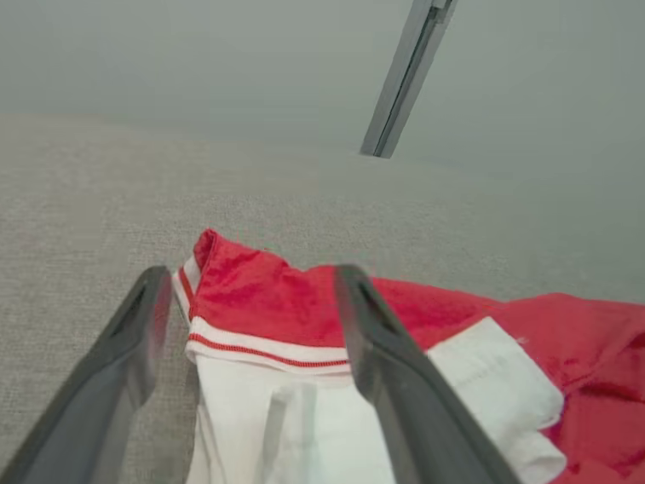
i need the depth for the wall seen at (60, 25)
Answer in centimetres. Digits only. 54.1
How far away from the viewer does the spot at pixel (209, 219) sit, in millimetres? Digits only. 270
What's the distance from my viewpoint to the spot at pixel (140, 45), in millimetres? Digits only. 581
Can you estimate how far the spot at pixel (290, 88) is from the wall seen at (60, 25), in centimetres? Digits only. 34.7
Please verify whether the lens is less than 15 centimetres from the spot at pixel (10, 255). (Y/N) N
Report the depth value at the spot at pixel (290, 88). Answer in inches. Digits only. 26.4
